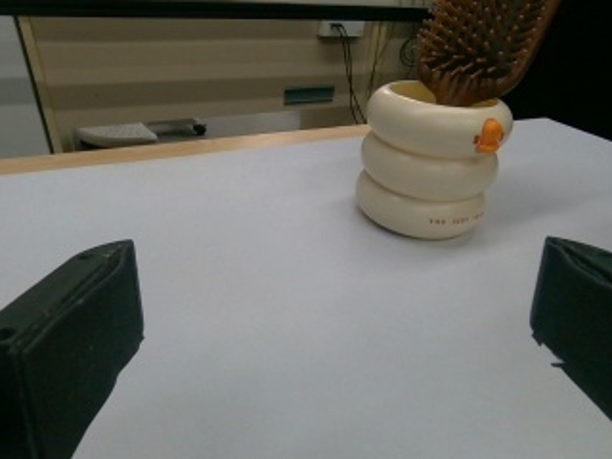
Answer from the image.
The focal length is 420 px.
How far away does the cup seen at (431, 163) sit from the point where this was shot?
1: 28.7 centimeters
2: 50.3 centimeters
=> 1
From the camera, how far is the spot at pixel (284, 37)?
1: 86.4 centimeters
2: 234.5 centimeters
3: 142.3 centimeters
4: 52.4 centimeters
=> 3
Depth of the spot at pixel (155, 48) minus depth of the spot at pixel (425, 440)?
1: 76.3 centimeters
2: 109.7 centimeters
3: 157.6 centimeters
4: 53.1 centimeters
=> 2
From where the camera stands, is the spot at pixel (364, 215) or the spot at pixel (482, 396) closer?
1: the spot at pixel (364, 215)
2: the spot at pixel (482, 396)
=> 2
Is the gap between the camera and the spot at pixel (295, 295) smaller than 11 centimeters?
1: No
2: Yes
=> 1
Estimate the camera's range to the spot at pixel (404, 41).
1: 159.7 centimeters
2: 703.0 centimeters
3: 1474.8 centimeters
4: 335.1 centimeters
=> 1
